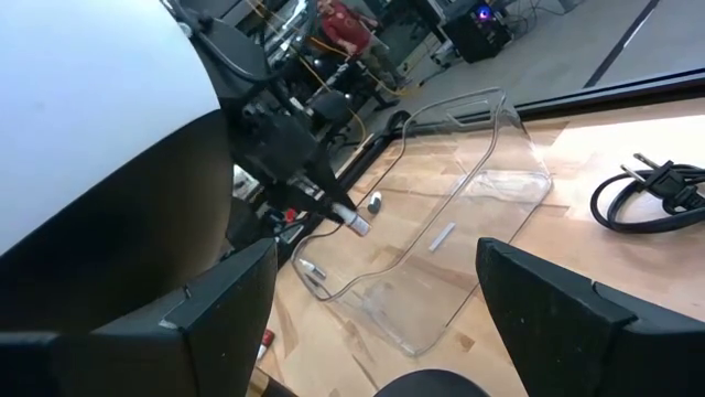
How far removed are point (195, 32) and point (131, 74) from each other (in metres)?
0.19

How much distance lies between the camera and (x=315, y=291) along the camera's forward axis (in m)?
0.56

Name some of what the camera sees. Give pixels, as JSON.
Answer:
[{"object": "clear plastic tray", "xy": [463, 221]}]

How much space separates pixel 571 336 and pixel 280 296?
629 millimetres

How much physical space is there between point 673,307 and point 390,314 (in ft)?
0.80

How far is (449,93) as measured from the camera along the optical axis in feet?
11.15

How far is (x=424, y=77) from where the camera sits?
4.37m

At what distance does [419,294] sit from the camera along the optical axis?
1.247 feet

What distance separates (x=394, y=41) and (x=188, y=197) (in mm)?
5176

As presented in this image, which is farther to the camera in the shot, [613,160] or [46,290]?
[613,160]

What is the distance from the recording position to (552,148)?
388 mm

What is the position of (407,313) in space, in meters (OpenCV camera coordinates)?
(0.058, 0.121, 0.373)

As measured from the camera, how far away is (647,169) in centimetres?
26.4

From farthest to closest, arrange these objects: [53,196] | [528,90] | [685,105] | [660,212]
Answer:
1. [528,90]
2. [685,105]
3. [660,212]
4. [53,196]

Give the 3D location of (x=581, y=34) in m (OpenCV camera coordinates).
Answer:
(1.510, -1.065, 2.332)

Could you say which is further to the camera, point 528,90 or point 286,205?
point 528,90

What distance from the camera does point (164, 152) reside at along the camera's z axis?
11.5 centimetres

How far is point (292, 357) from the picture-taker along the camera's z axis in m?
0.47
